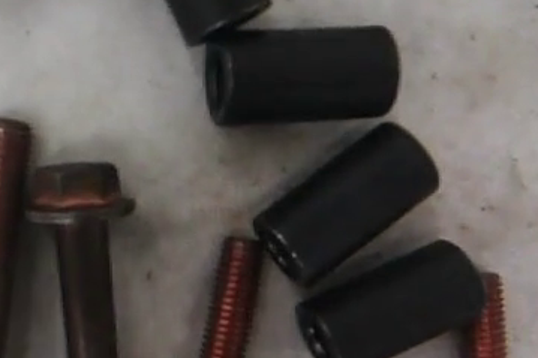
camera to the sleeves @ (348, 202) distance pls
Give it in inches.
5
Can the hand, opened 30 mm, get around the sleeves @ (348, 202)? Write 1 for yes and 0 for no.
1
